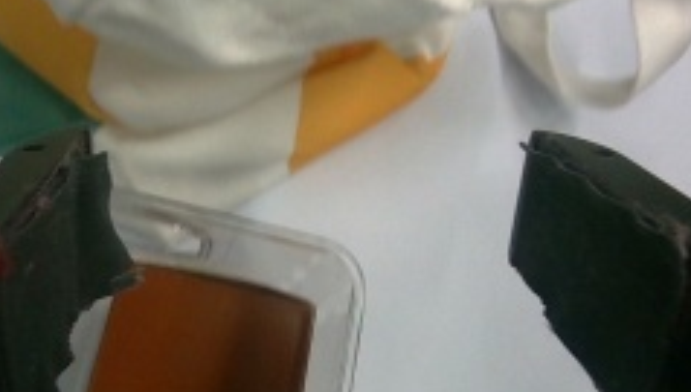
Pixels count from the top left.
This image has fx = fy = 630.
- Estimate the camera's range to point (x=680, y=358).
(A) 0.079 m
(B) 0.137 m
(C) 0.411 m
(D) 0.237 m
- A
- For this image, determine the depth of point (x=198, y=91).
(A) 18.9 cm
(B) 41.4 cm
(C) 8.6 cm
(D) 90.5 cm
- A
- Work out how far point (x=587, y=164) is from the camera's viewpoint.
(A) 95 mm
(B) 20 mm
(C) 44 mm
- A
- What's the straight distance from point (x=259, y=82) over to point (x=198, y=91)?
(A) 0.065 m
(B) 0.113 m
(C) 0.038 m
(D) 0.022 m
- D
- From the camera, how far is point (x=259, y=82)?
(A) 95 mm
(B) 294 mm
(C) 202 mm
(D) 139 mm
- C
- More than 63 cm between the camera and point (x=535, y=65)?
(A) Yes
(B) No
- B
